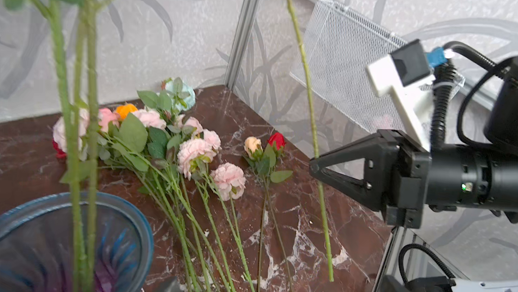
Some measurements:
To bring the pink flower near (228, 175) toward the vase, should the gripper drag it leftward in the image? Answer: yes
If a function returns true when its first argument is farther from the camera, does `check(the pink flower near (228, 175), the vase)` return true? Answer: yes
Suppose a detector swapped the horizontal pixel positions of the pink flower near (228, 175) and the vase, with x growing rightward. Would the x-value it gives the pink flower near (228, 175) be too large or too small? Answer: too small
In a NumPy image array indexed as img[row, col] with row 0 at the top, is the row index of the vase smaller than that of the pink flower near (228, 175)? Answer: no
